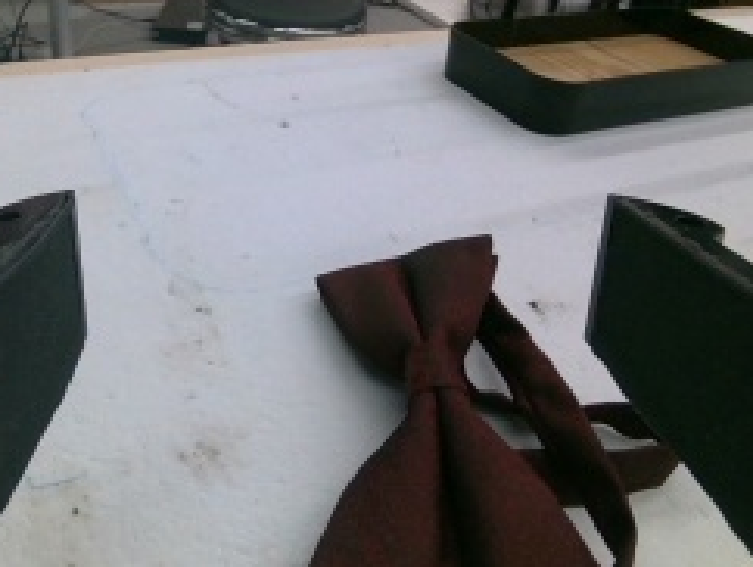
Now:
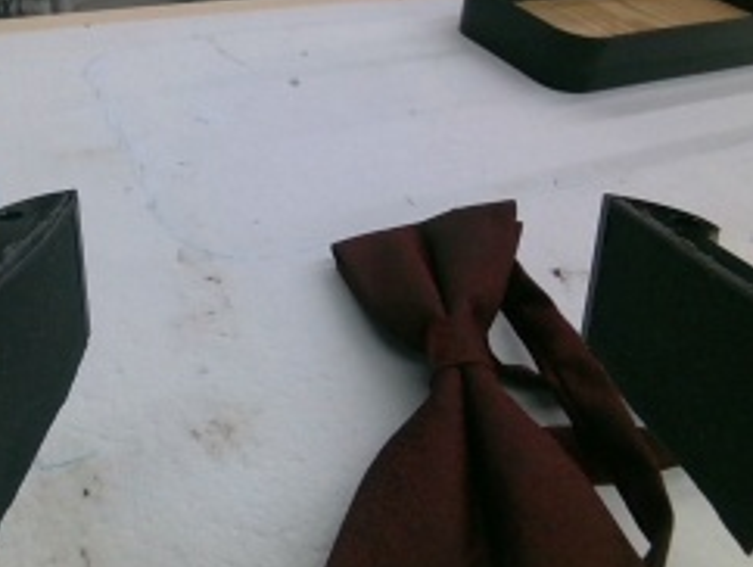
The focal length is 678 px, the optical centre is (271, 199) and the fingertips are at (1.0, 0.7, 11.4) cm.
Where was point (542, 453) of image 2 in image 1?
[513, 471]
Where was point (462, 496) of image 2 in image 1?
[434, 513]
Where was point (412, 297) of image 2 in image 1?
[391, 325]
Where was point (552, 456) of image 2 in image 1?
[522, 474]
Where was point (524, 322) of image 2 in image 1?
[499, 350]
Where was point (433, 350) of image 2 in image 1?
[409, 375]
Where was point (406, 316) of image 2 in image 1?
[385, 343]
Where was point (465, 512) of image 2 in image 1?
[437, 529]
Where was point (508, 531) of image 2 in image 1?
[478, 546]
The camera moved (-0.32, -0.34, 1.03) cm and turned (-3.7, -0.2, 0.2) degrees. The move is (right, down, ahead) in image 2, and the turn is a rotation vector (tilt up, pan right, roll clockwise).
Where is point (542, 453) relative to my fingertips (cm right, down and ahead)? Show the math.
In image 1: (513, 471)
Lens distortion: small
Corrected for the turn = (513, 471) rotated by (3.7, 0.2, -0.2) degrees = (511, 421)
Shift in y = 421 − 453 = -32 px
Pixels from centre = 421 − 199 = 222 px
Depth = (focal length × move down − pixels from centre × move ahead) ÷ shift = (678 × (-0.34) − 222 × 1.03) ÷ (-32) = (-230.52 − 228.66) ÷ (-32) = -459.18 ÷ (-32) = 14.3 cm
Right of the camera = (x − centre x) × depth ÷ focal length = (542 − 271) × 14.3 ÷ 678 = 5.7 cm
Down from the camera = (y − centre y) × depth ÷ focal length = (453 − 199) × 14.3 ÷ 678 = 5.4 cm
From the fingertips = (right, down, depth) − fingertips = (5.7, 5.4, 14.3) − (1.0, 0.7, 11.4) = (4.7, 4.7, 2.9) cm
If I closed now, would that point be between the fingertips? no
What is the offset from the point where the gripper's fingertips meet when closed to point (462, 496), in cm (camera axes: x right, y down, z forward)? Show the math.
In image 1: (434, 513)
Lens distortion: small
Corrected for the turn = (434, 513) rotated by (3.7, 0.2, -0.2) degrees = (433, 461)
Shift in y = 461 − 496 = -35 px
Pixels from centre = 461 − 199 = 262 px
Depth = (focal length × move down − pixels from centre × move ahead) ÷ shift = (678 × (-0.34) − 262 × 1.03) ÷ (-35) = (-230.52 − 269.86) ÷ (-35) = -500.38 ÷ (-35) = 14.3 cm
Right of the camera = (x − centre x) × depth ÷ focal length = (462 − 271) × 14.3 ÷ 678 = 4.0 cm
Down from the camera = (y − centre y) × depth ÷ focal length = (496 − 199) × 14.3 ÷ 678 = 6.3 cm
From the fingertips = (right, down, depth) − fingertips = (4.0, 6.3, 14.3) − (1.0, 0.7, 11.4) = (3.0, 5.6, 2.9) cm
If I closed now, would that point be between the fingertips? no
